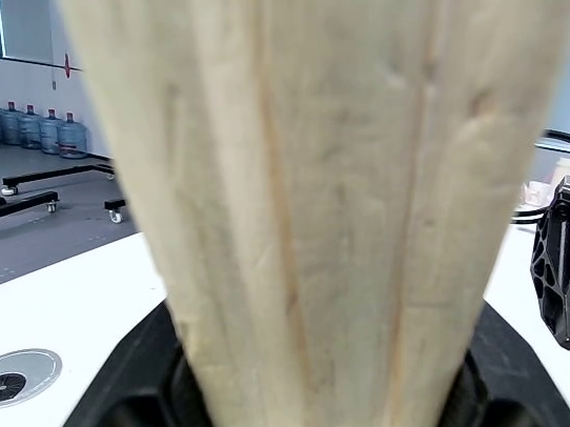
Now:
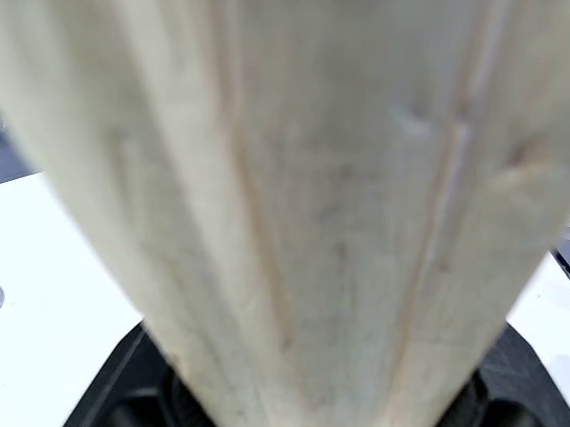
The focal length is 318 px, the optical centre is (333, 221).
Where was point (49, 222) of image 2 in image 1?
[107, 298]
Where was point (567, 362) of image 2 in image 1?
out of view
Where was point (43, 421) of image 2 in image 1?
out of view
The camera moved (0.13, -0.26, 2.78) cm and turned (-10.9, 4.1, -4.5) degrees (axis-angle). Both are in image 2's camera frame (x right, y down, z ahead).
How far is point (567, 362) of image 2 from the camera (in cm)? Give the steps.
In image 1: out of view, so can't triangulate
Depth ≈ 32.9 cm
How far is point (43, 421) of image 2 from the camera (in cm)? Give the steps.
In image 1: out of view, so can't triangulate
Depth ≈ 17.2 cm
